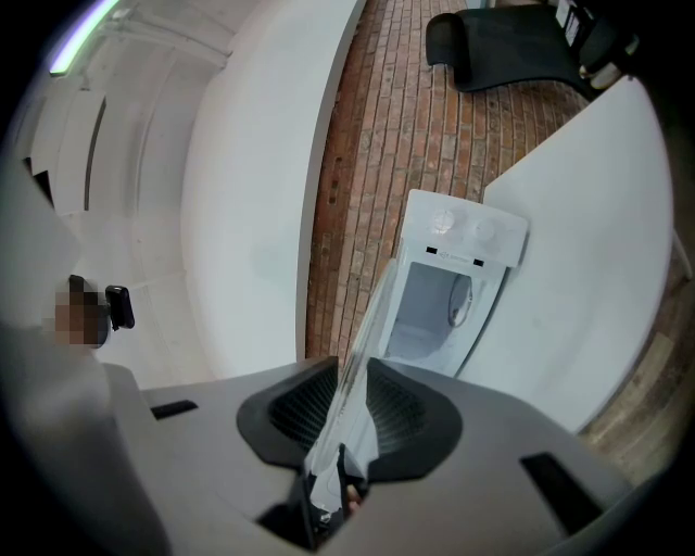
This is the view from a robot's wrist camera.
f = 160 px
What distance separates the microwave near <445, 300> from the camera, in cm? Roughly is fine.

The depth is 56 cm.

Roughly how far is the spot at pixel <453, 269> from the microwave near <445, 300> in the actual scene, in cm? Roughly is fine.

Estimated: 30 cm.

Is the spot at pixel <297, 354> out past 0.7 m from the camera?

Yes

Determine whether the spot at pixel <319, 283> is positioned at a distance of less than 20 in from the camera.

No

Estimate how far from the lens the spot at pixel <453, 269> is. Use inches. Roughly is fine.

Roughly 13 in from the viewpoint.

